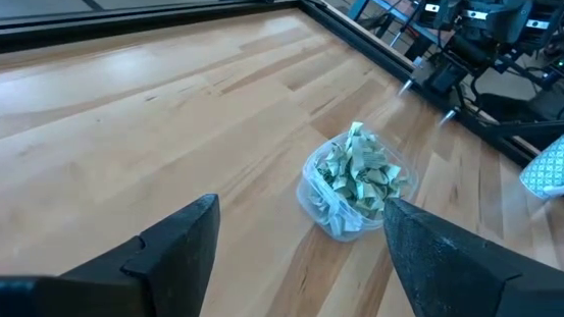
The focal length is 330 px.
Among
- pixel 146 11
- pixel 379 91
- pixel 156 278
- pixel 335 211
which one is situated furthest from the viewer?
pixel 379 91

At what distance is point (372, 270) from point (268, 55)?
0.36 m

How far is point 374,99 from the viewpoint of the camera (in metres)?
0.59

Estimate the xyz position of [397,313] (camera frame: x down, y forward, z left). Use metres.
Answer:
(0.137, 0.292, -0.102)

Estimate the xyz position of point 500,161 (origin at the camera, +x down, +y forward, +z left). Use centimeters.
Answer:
(0.6, 65.6, -43.2)

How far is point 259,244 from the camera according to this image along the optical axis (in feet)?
0.92

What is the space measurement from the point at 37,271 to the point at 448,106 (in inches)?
27.98

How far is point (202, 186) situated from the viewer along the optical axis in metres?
0.29

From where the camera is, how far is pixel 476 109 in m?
0.72

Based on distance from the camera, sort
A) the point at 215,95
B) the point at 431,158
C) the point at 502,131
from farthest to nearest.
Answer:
1. the point at 502,131
2. the point at 431,158
3. the point at 215,95

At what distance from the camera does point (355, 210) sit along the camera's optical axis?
0.31 metres

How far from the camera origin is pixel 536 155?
692 mm

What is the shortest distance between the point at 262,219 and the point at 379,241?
0.13m

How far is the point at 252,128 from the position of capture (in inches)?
15.03

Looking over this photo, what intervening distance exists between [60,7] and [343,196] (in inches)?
84.50

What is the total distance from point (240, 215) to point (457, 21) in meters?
0.49

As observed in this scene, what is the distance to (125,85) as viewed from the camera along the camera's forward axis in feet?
1.12

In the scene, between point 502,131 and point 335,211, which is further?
point 502,131

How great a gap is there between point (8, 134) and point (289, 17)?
57.5cm

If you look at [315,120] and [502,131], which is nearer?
[315,120]

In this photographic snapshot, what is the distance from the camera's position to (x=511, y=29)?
0.48m

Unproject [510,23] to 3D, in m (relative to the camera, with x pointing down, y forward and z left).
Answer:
(-0.195, 0.477, -0.330)

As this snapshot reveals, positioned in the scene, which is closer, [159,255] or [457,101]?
[159,255]
